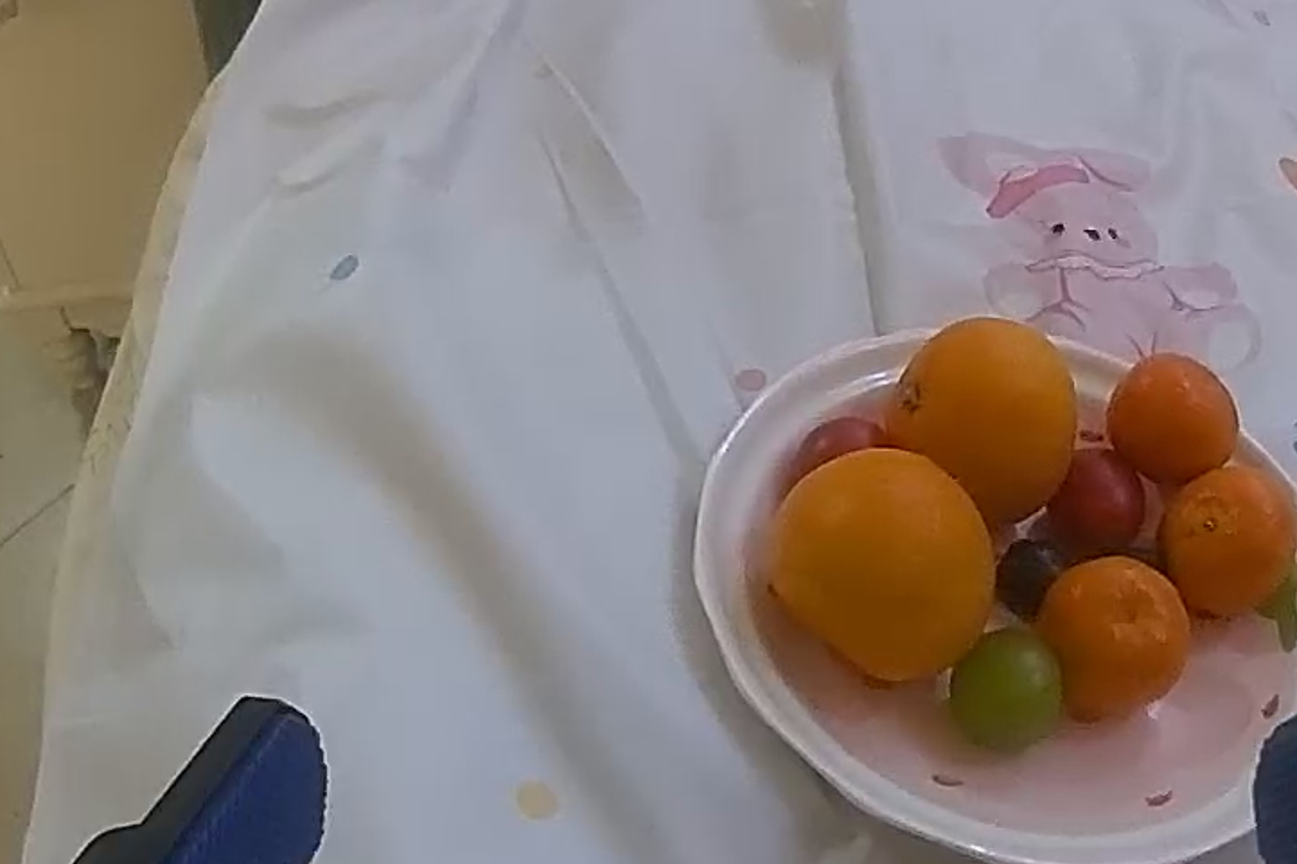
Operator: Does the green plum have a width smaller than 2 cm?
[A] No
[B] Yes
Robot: A
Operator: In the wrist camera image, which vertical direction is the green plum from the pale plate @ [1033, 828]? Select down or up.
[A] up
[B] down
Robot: A
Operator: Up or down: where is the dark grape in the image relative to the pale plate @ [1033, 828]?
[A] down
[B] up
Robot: B
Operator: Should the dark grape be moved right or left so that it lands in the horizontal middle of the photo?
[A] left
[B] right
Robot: A
